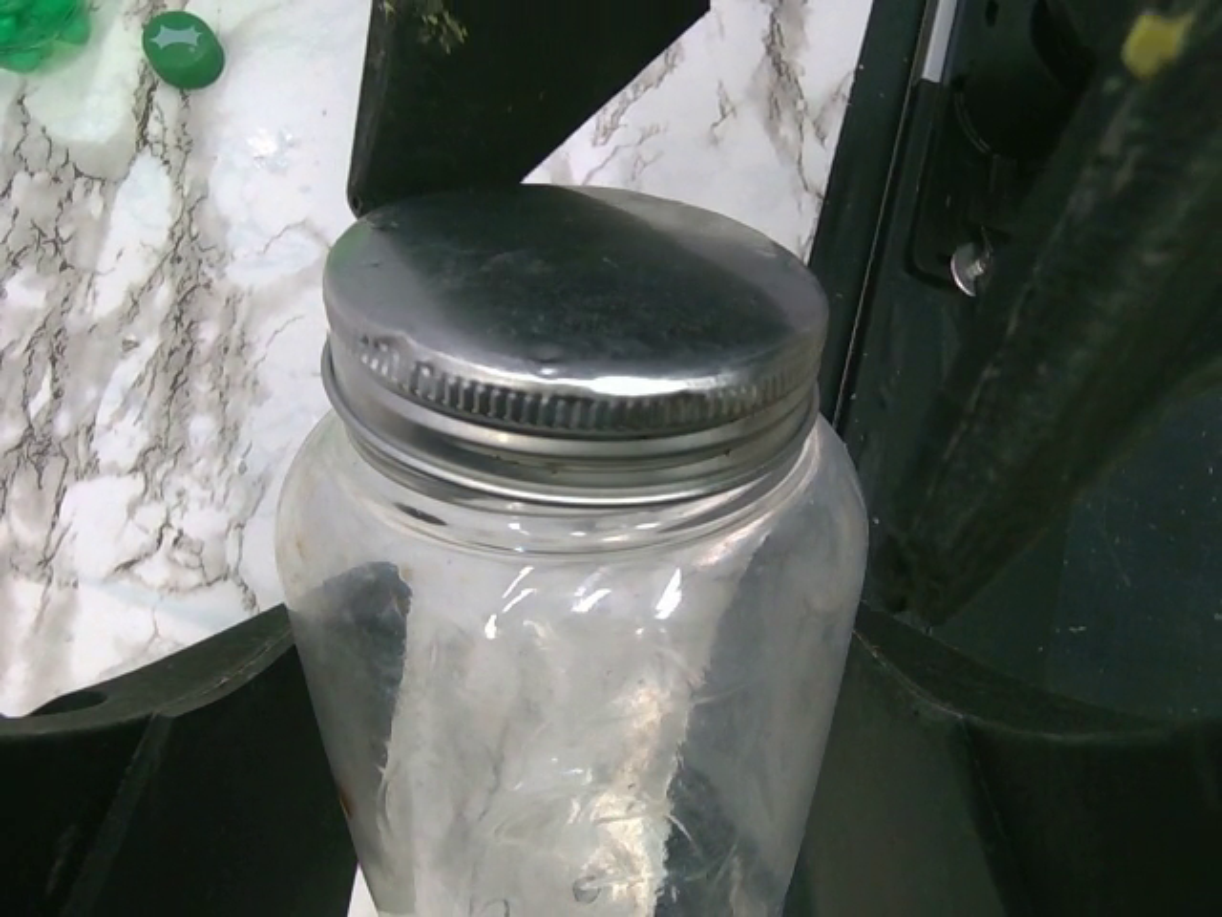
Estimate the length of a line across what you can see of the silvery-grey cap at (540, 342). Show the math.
Real size ≈ 4.6 cm
Endpoints: (329, 338), (820, 349)
Size in pixels = sqrt((820 - 329)^2 + (349 - 338)^2) = 491 px
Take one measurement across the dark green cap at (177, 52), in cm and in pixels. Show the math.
Real size ≈ 3.0 cm
Endpoints: (151, 66), (215, 34)
Size in pixels = sqrt((215 - 151)^2 + (66 - 34)^2) = 72 px
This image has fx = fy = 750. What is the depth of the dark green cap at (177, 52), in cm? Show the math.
Depth = focal length * real size / size in pixels = 750 * 3.0 / 72 = 31.2 cm
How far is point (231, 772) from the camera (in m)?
0.081
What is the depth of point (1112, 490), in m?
0.372
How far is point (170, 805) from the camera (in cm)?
7.0
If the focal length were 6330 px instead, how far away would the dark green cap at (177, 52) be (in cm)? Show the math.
Depth = focal length * real size / size in pixels = 6330 * 3.0 / 72 = 263.8 cm
